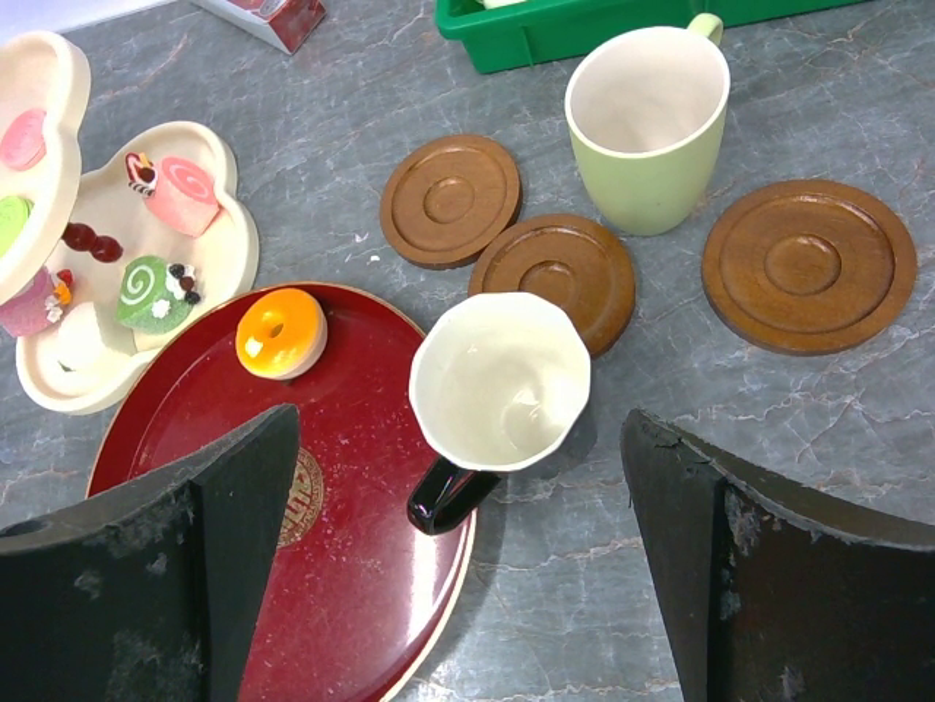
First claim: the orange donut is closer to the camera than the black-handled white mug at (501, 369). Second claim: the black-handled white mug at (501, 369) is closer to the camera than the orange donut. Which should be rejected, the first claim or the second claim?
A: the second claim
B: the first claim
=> B
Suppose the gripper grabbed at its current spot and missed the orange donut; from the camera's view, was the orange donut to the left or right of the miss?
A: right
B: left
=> B
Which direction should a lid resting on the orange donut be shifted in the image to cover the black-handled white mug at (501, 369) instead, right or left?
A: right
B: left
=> A
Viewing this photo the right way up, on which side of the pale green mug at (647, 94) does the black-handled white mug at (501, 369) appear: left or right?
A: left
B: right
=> A
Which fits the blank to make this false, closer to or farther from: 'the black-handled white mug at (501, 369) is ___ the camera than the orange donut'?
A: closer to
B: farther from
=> B
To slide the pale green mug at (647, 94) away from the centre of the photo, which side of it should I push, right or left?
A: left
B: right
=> A
